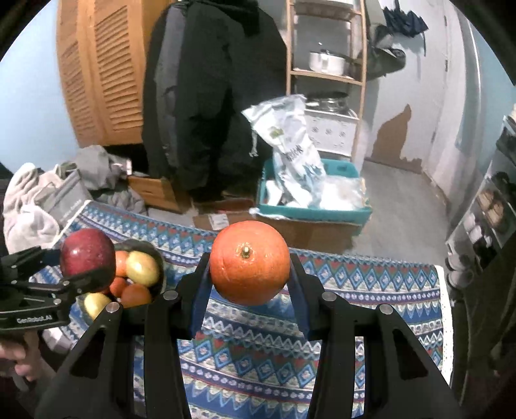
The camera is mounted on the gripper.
The scene depth at the orange is 0.09 m.
To fit around the orange, the fingers should spread 0.04 m.
